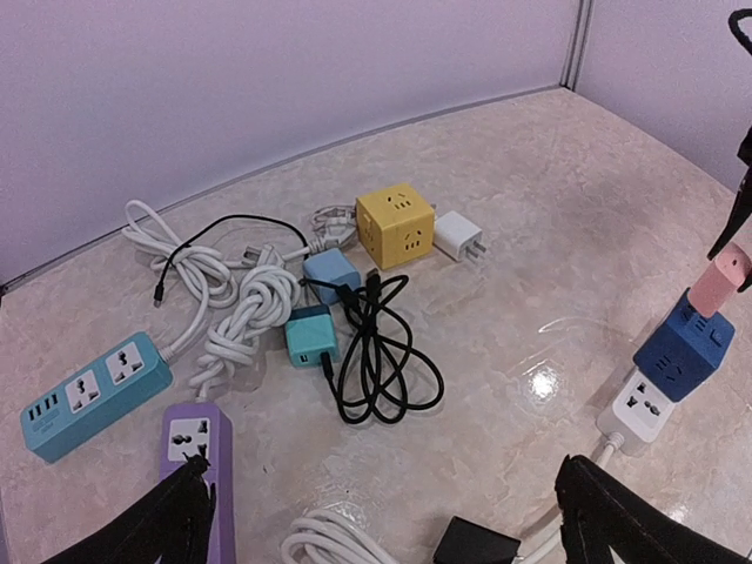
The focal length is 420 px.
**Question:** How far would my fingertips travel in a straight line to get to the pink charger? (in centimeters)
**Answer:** 27.3

